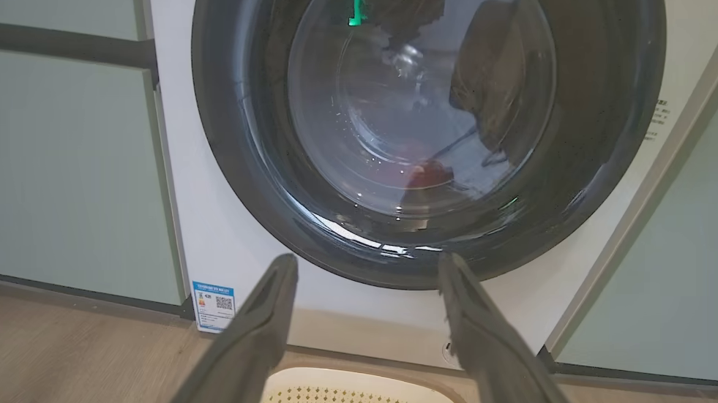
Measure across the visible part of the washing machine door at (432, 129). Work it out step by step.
Real size ≈ 48.5 cm
Edges: (203, 129), (645, 129)
Size in the image = 645 − 203 = 442 px
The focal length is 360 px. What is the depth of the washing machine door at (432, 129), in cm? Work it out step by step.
Depth = focal length × real size / size in the image = 360 × 48.5 / 442 = 39.5 cm
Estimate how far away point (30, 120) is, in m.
0.456
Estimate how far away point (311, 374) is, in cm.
48.6
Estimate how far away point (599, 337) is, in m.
0.597
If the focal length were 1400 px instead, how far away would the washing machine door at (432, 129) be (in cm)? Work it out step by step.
Depth = focal length × real size / size in the image = 1400 × 48.5 / 442 = 153.6 cm
